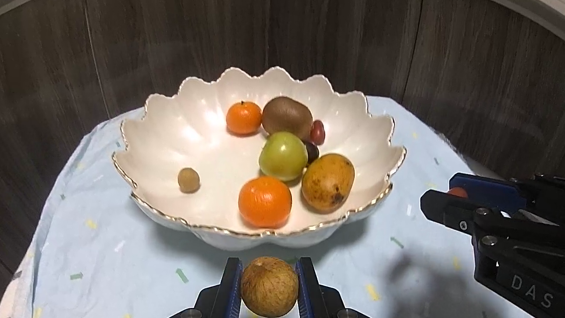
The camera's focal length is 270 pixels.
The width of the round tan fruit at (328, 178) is 43 millimeters.
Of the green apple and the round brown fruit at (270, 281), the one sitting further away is the green apple.
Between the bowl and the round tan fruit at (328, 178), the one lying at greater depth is the bowl.
